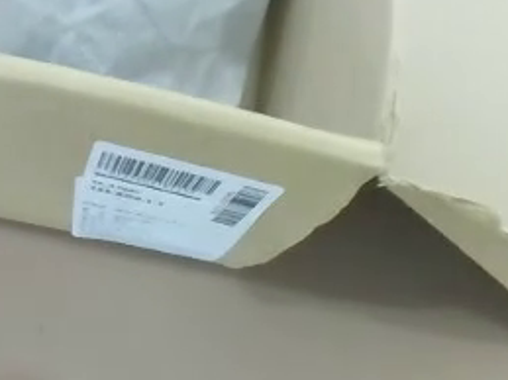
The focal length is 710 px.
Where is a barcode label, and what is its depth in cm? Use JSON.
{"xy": [177, 192], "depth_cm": 18.8}
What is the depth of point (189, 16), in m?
0.221
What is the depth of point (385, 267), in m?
0.286
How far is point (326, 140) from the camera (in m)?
0.154
